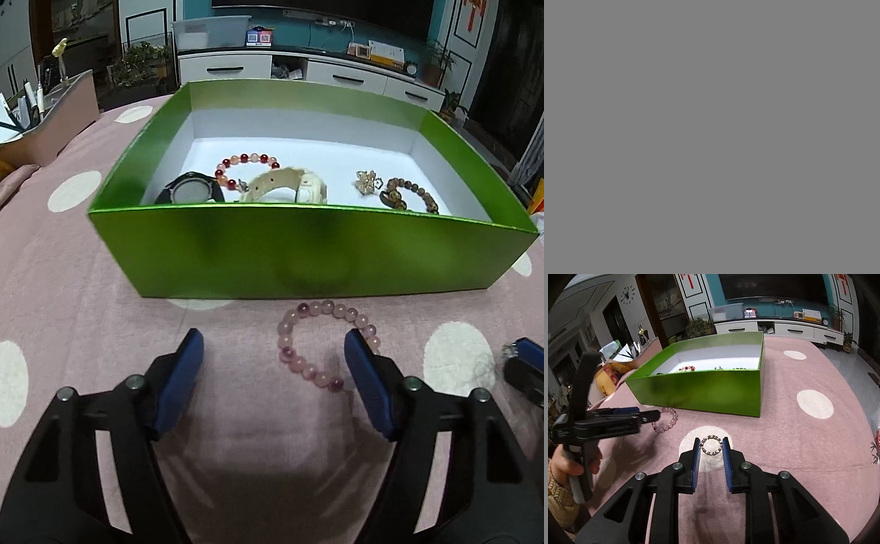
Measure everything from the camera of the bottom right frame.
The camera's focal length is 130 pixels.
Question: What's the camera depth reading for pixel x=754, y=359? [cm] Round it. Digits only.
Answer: 29

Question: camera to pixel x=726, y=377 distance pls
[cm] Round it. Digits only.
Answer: 14

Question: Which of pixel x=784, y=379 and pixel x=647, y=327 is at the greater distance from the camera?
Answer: pixel x=647, y=327

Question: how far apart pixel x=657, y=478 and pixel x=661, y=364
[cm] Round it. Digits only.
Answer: 34

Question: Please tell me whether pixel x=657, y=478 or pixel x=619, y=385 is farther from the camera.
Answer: pixel x=619, y=385

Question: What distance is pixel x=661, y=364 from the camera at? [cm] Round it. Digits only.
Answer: 33

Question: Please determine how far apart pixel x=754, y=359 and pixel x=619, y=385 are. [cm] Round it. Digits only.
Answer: 54

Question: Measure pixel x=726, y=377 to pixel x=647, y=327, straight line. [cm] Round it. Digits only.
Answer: 299

